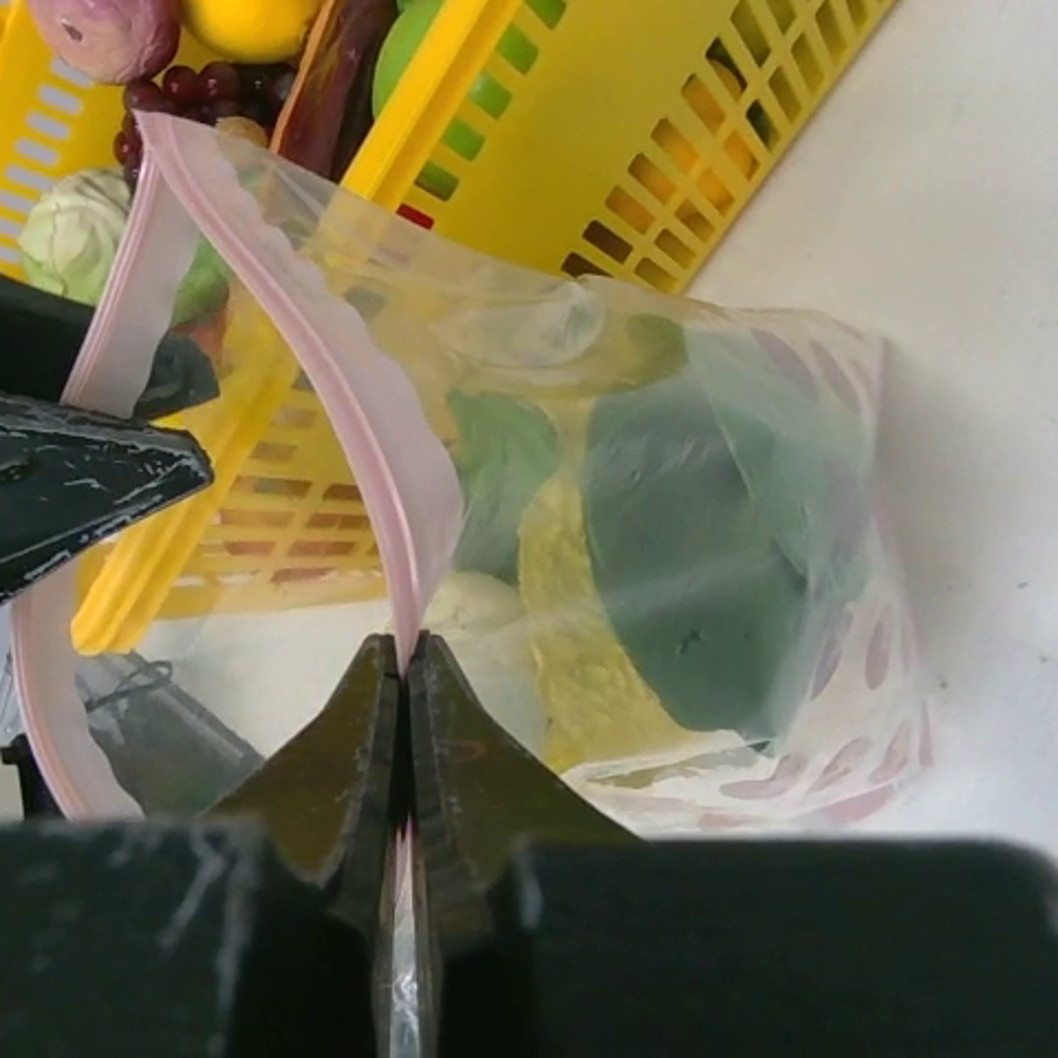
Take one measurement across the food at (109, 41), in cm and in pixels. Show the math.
Actual span ≈ 6.3 cm
Endpoints: (45, 41), (177, 41)
Span in pixels = 177 - 45 = 132 px
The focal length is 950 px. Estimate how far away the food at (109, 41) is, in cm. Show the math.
Depth = focal length · actual span / span in pixels = 950 · 6.3 / 132 = 45.3 cm
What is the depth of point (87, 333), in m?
0.22
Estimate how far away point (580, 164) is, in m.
0.35
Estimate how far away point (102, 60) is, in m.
0.45
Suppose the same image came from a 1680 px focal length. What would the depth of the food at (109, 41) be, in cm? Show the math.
Depth = focal length · actual span / span in pixels = 1680 · 6.3 / 132 = 80.2 cm
